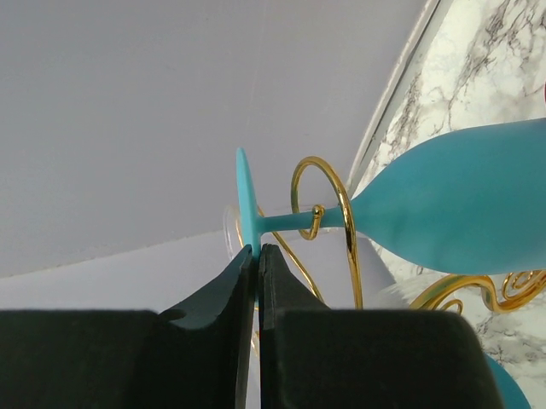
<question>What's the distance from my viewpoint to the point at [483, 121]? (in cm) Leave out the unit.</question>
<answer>41.8</answer>
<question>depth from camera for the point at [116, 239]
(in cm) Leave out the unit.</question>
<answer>58.8</answer>
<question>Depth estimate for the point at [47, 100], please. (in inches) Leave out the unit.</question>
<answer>15.0</answer>
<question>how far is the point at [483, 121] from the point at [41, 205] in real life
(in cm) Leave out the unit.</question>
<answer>61.1</answer>
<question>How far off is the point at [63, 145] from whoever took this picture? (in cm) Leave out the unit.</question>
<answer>42.7</answer>
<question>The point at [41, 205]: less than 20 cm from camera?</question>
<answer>Nope.</answer>
